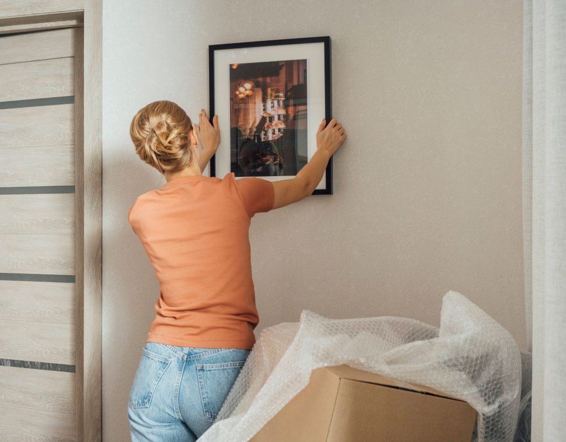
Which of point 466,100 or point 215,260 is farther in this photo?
point 466,100

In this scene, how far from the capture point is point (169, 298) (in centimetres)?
126

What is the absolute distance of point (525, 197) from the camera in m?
1.07

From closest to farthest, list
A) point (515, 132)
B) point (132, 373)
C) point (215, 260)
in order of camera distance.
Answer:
point (215, 260), point (515, 132), point (132, 373)

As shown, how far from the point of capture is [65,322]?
1.93 metres

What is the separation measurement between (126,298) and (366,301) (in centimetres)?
88

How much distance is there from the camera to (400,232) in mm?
1586

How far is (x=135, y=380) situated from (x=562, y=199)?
3.40 ft

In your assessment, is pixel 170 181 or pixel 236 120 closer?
pixel 170 181

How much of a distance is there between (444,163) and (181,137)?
835 mm

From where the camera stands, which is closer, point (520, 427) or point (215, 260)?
point (520, 427)

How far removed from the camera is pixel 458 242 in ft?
5.07

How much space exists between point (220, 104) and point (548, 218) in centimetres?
125

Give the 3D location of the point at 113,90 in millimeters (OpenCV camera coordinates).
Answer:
(-635, -489, 1815)

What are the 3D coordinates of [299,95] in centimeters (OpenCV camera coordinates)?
(6, -42, 164)

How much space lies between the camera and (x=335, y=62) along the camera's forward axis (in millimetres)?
1631

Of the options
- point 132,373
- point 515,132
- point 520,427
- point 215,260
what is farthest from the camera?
point 132,373

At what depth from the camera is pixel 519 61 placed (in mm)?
1498

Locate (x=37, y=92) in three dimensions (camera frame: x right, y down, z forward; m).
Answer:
(-0.99, -0.52, 1.96)

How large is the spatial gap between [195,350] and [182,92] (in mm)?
975

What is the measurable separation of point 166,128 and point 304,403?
74cm

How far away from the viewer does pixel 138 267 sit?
180 cm

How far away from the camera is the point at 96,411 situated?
5.92ft
